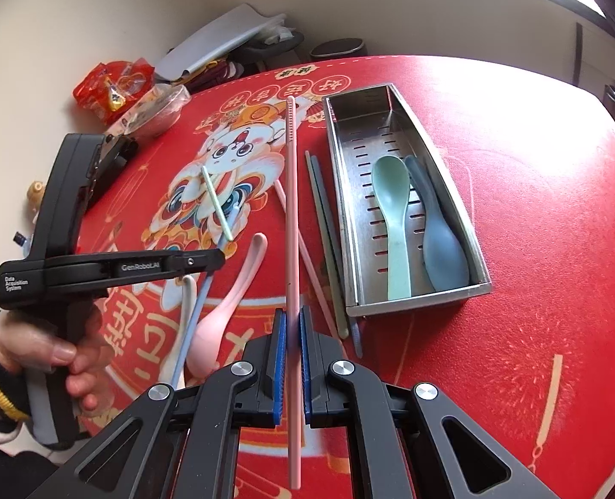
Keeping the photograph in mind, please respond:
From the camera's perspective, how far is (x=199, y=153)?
16.26 inches

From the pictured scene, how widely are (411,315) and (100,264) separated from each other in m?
0.205

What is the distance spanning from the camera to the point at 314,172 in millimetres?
282

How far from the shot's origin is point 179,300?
0.847 feet

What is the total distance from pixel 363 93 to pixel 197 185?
267 mm

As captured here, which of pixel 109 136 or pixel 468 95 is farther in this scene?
pixel 109 136

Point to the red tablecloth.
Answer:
(530, 227)

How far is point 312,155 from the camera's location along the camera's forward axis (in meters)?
0.309

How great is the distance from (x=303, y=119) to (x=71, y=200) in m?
0.330

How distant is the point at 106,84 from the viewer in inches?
20.47

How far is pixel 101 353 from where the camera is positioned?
0.424 feet

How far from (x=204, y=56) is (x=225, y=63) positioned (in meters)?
0.084

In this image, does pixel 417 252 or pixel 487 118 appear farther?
pixel 487 118

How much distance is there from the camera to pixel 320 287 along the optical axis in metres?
0.213

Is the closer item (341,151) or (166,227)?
(341,151)

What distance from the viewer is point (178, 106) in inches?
20.43

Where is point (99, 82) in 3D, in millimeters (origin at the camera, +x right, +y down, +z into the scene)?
(-658, -552, 517)

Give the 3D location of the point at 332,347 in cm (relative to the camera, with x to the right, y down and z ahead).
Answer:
(0.9, 3.6, 9.2)
